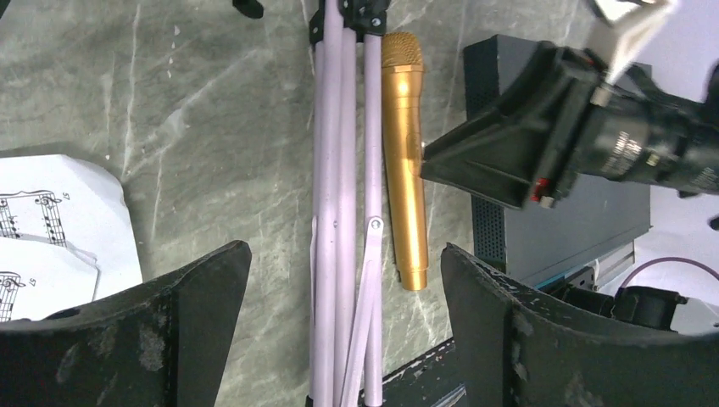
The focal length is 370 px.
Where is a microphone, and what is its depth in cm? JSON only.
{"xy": [403, 68], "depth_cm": 30.4}
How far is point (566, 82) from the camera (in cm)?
20.8
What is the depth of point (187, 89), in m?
0.251
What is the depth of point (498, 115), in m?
0.261
